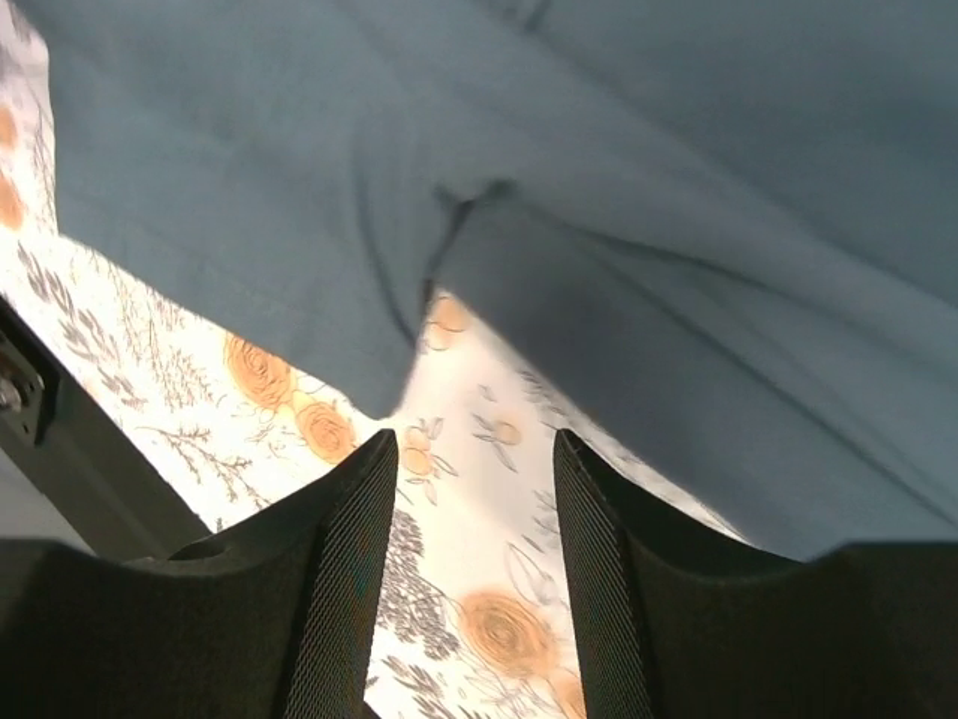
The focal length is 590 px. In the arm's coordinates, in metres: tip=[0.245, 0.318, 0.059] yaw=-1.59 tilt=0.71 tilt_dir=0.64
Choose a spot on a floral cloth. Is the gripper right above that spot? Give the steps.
Floral cloth: pixel (473, 643)
Where the gripper would land: (537, 389)
Error right in the picture: about -0.026 m
Error up in the picture: about -0.118 m
Picture right, in the arm's axes = (cos(yaw), sin(yaw)) = (cos(-1.59), sin(-1.59)) = (-0.019, -1.000)
Picture up, in the arm's axes = (-sin(yaw), cos(yaw)) = (1.000, -0.019)
Move = error right * picture right + error up * picture up = -0.026 * (-0.019, -1.000) + (-0.118) * (1.000, -0.019) = (-0.118, 0.028) m
New position = tip + move = (0.245, 0.318) + (-0.118, 0.028) = (0.127, 0.346) m
Distance to move = sqrt((-0.118)^2 + 0.028^2) = 0.121 m
Lined up (within 0.02 m)? 0.121 >= 0.02, so no
